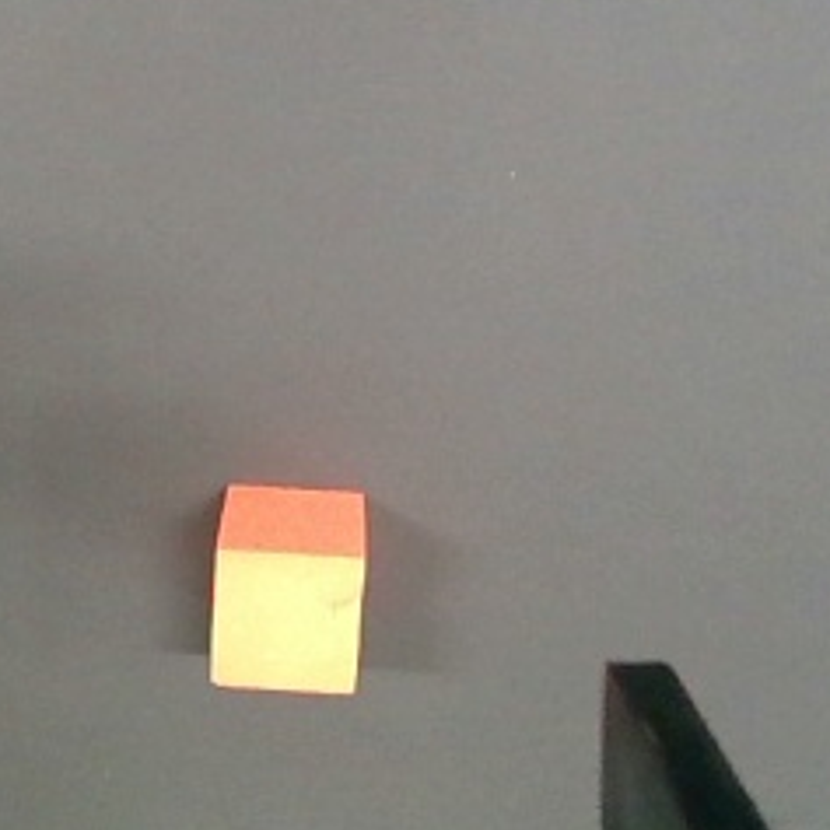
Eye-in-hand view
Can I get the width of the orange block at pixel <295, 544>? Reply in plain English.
Probably around 5.9 centimetres.

